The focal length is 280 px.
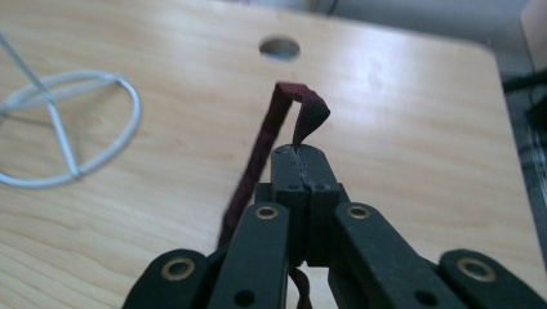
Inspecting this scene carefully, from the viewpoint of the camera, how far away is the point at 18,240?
204 mm

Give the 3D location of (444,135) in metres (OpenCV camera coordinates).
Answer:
(0.163, -0.017, 0.265)

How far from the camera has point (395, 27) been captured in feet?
5.304

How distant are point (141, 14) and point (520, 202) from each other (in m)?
0.471

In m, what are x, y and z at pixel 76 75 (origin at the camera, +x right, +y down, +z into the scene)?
(-0.212, -0.086, 0.301)

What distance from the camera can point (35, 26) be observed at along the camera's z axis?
360mm

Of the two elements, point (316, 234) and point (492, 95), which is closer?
point (316, 234)

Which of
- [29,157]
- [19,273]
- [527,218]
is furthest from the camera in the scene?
[29,157]

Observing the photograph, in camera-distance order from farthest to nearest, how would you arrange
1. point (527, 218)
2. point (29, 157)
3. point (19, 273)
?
point (29, 157)
point (527, 218)
point (19, 273)

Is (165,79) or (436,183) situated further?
(165,79)

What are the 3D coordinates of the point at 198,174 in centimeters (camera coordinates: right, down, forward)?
(-6.4, 1.7, 23.8)

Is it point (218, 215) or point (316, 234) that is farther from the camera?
point (218, 215)

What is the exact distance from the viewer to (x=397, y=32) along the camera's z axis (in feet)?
1.174

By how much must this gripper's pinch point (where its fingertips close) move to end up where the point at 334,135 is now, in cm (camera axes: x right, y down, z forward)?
(4.9, -2.4, 15.0)

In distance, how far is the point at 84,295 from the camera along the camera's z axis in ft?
0.608

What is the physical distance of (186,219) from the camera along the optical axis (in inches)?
8.52

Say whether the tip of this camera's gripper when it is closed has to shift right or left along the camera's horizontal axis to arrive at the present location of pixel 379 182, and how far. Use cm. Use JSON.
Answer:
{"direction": "right", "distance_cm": 8.2}

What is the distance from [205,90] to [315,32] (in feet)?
0.546

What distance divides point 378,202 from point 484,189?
0.093 metres

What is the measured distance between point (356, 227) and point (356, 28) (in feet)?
1.176

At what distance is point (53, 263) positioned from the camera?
19.6 centimetres

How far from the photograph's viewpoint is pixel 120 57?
12.84 inches

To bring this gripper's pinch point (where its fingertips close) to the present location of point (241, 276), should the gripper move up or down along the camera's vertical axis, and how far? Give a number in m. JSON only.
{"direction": "down", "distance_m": 0.016}

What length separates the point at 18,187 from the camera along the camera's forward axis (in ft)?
0.743

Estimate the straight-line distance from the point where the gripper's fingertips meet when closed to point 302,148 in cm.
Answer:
1.3

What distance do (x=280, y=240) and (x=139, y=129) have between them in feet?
0.798

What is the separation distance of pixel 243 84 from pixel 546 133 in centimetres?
139.7
